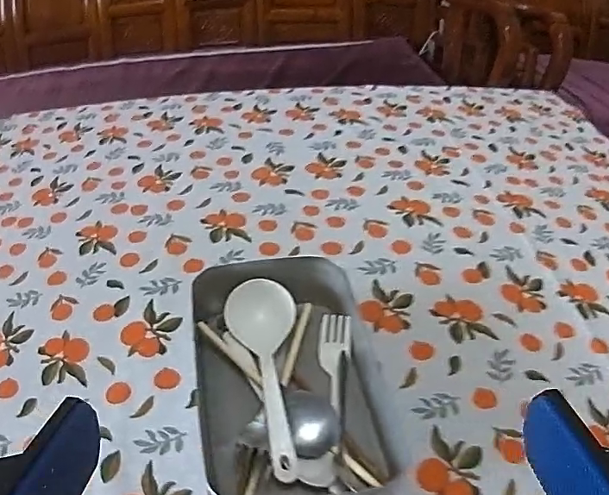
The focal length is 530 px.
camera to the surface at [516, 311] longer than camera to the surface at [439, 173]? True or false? False.
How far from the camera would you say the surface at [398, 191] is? 61.5 cm.
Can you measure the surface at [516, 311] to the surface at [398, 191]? 21.6 cm.
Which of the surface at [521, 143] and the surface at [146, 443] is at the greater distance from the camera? The surface at [521, 143].
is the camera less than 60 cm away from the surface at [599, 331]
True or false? True.
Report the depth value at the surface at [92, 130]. 73.7 cm.
